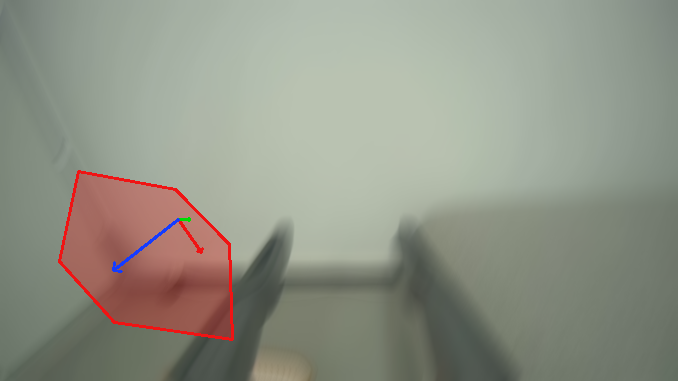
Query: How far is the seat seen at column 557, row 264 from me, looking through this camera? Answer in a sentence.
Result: The camera depth at the seat seen at column 557, row 264 is 0.33 m.
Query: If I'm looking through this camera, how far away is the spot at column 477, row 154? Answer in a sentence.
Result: From the lens, the spot at column 477, row 154 is about 0.65 m away.
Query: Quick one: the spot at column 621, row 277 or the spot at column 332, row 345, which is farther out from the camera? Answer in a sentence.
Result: Comparing the spot at column 621, row 277 and the spot at column 332, row 345, the more distant object is the spot at column 332, row 345.
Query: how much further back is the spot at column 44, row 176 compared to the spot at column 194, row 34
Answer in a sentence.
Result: The difference in camera distance, the spot at column 44, row 176 minus the spot at column 194, row 34, is 0.10 m.
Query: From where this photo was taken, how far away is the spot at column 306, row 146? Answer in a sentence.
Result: The spot at column 306, row 146 appears at a camera distance of 0.68 m.
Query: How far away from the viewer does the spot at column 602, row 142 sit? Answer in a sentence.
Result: Seen from the camera, the spot at column 602, row 142 lies at a depth of 0.60 m.
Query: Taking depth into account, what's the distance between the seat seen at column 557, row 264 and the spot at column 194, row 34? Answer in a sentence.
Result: In the real scene, the seat seen at column 557, row 264 and the spot at column 194, row 34 are separated by 0.80 m, point to point.
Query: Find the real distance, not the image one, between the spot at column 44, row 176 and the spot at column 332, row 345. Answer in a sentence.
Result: The segment joining the spot at column 44, row 176 and the spot at column 332, row 345 has a length of 0.90 m.
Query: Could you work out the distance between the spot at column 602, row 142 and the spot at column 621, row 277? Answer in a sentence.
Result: Going straight from the spot at column 602, row 142 to the spot at column 621, row 277 covers 0.50 m.
